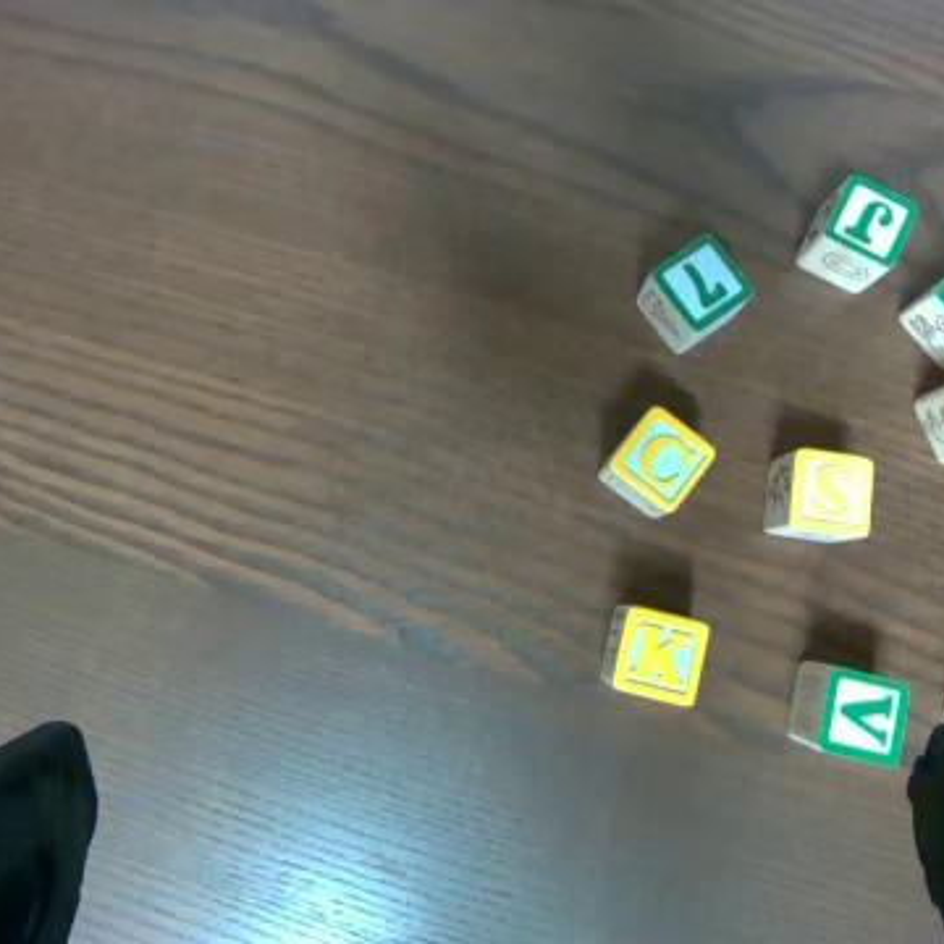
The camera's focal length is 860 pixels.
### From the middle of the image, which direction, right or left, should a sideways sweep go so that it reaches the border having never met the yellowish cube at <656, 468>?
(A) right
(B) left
(B)

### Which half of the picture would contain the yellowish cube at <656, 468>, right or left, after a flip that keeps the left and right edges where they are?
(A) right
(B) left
(A)

